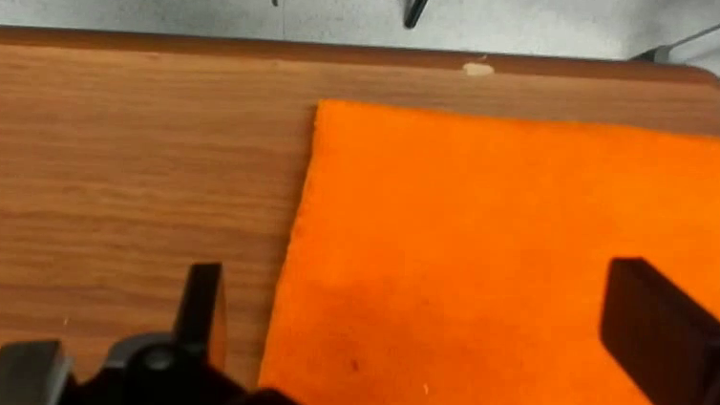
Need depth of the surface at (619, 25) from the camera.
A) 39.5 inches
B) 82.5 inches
A) 39.5 inches
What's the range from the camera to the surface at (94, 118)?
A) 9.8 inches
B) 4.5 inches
A) 9.8 inches
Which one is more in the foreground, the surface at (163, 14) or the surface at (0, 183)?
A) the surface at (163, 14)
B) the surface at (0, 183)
B) the surface at (0, 183)
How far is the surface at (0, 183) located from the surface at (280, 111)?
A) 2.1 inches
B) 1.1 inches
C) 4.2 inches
C) 4.2 inches
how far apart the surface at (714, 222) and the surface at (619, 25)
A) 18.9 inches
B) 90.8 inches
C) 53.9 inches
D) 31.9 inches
D) 31.9 inches
